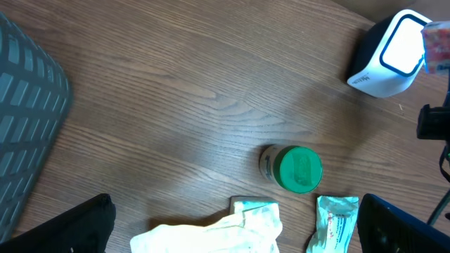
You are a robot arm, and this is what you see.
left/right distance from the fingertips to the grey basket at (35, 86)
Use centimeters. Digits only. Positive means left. 18.6
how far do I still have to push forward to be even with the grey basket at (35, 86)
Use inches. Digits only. 5.7
